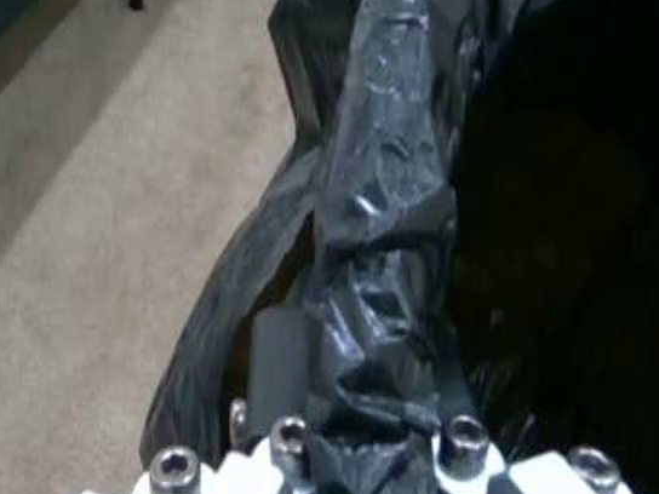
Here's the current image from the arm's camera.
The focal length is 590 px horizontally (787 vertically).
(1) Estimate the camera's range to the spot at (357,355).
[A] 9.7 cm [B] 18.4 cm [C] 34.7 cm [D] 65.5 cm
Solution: A
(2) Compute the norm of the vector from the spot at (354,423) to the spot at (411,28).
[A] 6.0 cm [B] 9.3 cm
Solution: A
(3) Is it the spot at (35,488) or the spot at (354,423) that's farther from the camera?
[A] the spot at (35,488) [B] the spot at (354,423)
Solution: A
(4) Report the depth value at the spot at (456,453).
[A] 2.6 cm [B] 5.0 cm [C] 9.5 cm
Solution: C
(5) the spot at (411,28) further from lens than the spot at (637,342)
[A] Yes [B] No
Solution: B
